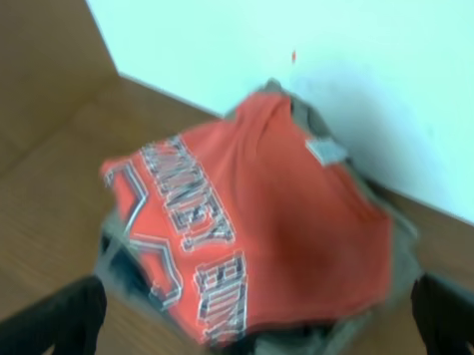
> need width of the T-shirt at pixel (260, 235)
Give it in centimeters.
22.2 cm
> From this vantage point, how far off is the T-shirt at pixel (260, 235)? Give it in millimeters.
290 mm
